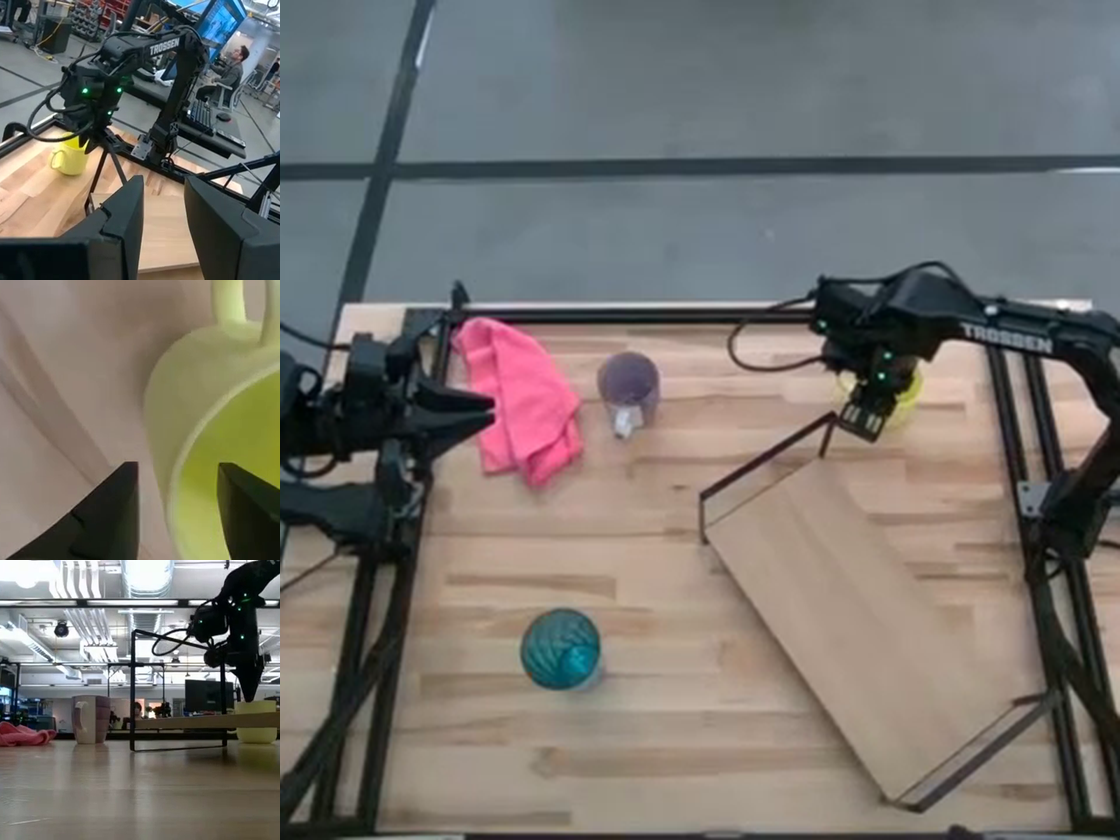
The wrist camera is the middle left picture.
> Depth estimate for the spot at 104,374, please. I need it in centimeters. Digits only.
18.6
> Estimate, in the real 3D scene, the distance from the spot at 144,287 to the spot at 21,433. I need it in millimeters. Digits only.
92
